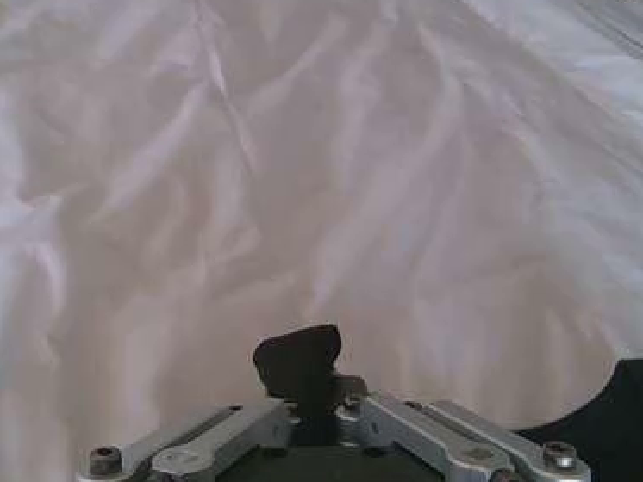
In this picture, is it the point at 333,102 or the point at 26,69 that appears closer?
the point at 26,69

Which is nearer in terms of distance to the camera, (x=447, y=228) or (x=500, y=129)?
(x=447, y=228)

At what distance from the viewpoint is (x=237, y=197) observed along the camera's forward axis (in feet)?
1.70

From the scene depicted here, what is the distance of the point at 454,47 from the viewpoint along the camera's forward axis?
1.02 m

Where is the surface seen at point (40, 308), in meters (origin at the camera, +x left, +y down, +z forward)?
(0.155, 0.037, 0.364)

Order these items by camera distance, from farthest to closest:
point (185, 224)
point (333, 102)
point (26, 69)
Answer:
point (333, 102) → point (26, 69) → point (185, 224)

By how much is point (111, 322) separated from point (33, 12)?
446 millimetres

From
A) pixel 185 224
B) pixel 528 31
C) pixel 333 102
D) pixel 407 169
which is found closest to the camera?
pixel 185 224

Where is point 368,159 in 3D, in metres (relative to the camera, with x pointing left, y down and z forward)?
(-0.043, -0.078, 0.653)

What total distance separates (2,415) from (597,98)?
1.02 meters

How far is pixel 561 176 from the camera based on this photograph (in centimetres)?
78.6

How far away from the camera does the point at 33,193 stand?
1.461ft

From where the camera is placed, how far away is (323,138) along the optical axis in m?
0.66

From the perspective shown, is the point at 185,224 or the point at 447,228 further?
the point at 447,228

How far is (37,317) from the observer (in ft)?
1.18

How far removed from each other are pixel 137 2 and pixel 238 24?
4.92 inches

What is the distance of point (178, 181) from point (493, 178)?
35.5cm

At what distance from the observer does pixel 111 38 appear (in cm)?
68.3

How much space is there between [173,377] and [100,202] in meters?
0.16

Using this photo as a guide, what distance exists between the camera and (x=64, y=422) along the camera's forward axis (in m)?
0.31

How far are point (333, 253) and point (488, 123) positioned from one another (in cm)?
40.8

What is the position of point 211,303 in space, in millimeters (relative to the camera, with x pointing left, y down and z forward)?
(69, 39, 420)

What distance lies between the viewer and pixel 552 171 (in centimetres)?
79.1
